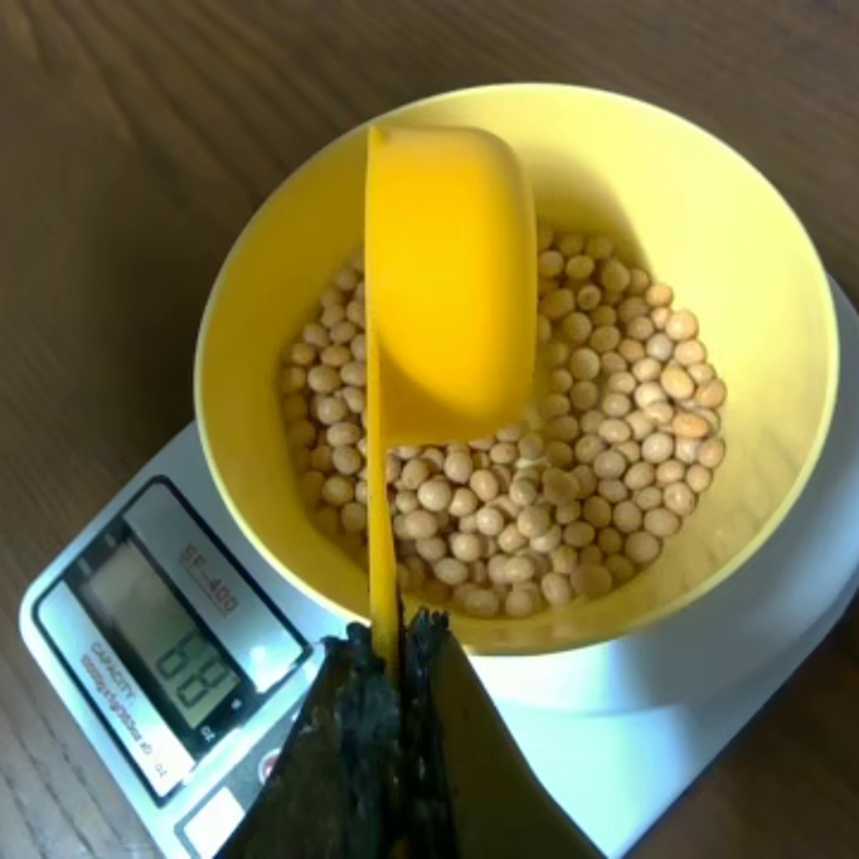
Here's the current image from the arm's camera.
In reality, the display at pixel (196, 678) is 17 millimetres wide.
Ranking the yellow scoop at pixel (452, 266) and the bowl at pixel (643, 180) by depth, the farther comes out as the bowl.
